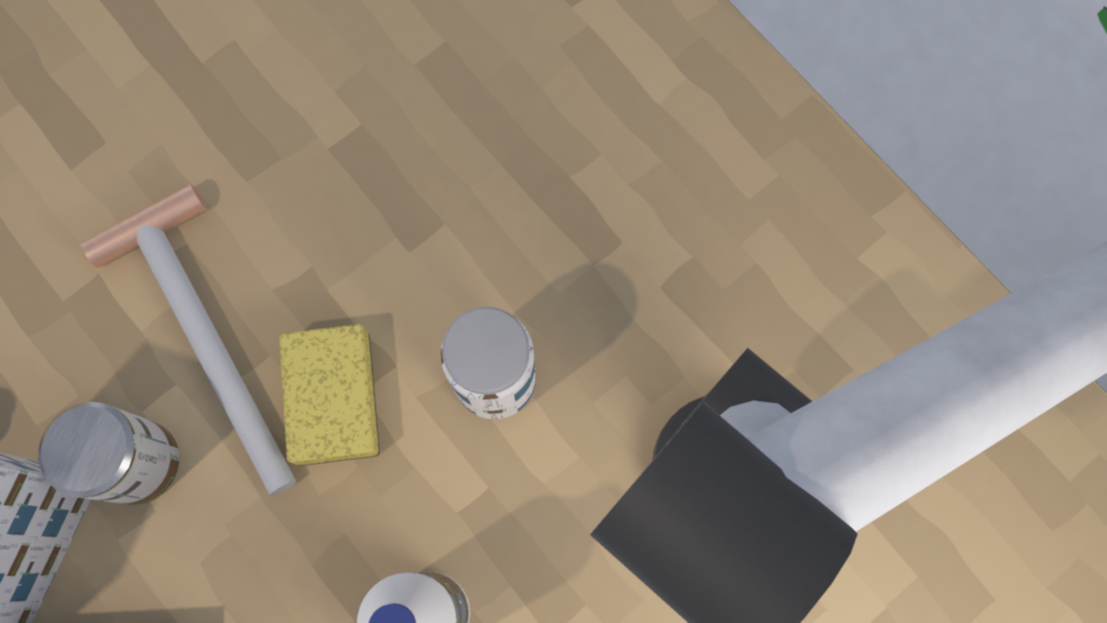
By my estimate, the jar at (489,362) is 0.793 m from the camera.
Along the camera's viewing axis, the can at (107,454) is 0.801 m out.
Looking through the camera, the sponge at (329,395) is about 0.886 m away.
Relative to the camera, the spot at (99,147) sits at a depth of 0.980 m.
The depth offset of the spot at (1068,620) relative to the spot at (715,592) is 0.399 m.
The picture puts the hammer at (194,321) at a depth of 0.913 m.
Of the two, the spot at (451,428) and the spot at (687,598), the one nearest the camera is the spot at (687,598).
